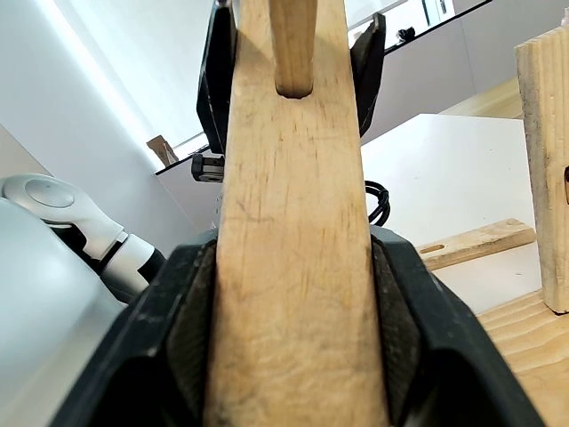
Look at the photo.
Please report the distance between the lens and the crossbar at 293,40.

Close to 78 mm.

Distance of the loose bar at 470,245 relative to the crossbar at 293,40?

It's about 353 mm.

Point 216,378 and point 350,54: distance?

approx 118 mm

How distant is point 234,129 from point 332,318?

About 67 mm.

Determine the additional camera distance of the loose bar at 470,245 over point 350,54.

234 mm farther.

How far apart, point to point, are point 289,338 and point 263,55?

About 95 mm apart.

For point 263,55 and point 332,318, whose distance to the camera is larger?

Point 263,55 is the farther one.

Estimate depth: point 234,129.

Somewhere near 91 mm.

